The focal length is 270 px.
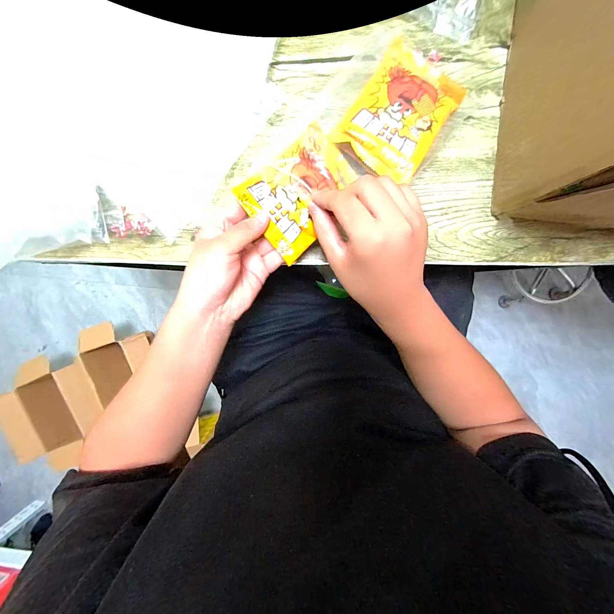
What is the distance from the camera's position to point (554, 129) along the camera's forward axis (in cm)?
22.4

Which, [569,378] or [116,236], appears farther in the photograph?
[569,378]

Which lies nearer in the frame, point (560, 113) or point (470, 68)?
point (560, 113)

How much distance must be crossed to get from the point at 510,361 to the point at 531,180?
3.550 ft

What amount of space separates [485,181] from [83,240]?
0.461 m

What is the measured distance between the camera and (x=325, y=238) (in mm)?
242

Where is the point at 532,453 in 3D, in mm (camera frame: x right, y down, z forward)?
(209, 136, 249)

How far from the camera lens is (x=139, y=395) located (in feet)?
0.909

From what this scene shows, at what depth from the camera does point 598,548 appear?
17.9 cm

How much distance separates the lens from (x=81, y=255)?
337 mm

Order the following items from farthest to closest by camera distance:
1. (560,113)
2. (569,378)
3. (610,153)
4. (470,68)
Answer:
(569,378) → (470,68) → (560,113) → (610,153)

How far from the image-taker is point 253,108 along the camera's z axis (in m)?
0.307

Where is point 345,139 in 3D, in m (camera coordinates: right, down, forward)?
(0.039, -0.171, 0.274)

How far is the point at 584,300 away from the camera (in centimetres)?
104.7

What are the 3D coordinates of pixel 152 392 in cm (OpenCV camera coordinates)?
(-16.0, 8.9, 27.8)

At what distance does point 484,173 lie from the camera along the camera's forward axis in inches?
12.02

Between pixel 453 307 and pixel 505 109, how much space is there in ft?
0.952

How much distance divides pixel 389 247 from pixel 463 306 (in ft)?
1.164

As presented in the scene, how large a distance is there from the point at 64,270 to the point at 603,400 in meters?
2.205

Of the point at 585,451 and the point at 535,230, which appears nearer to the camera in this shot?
the point at 535,230

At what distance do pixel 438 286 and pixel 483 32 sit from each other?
32.2cm

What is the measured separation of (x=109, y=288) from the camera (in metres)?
1.071

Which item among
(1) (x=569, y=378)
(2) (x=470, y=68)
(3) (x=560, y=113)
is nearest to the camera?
(3) (x=560, y=113)
